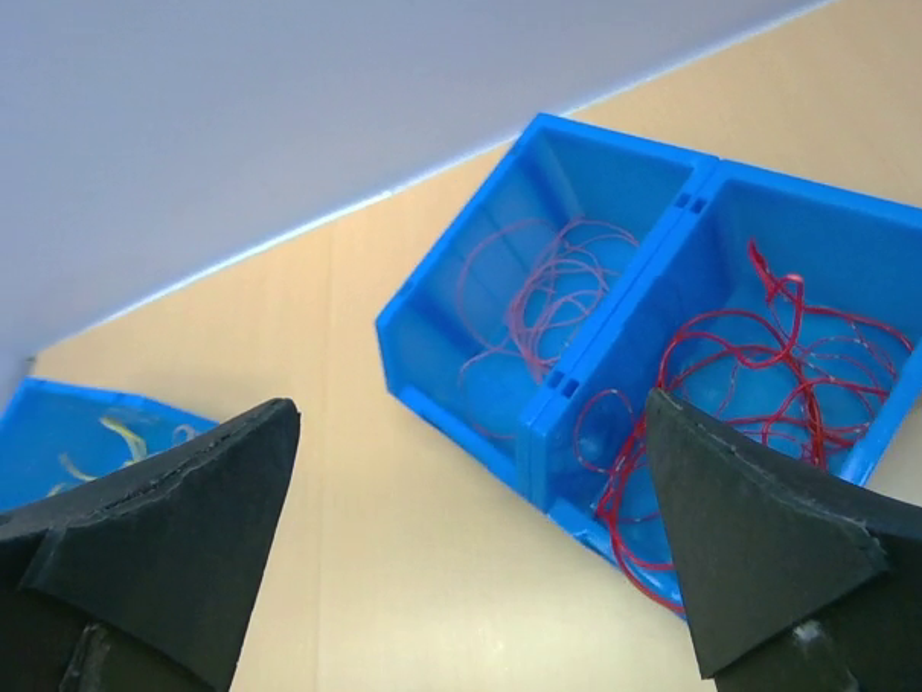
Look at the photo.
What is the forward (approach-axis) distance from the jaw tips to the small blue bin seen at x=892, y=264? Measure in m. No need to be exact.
about 0.16 m
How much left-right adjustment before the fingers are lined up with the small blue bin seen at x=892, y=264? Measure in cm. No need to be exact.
right by 23 cm
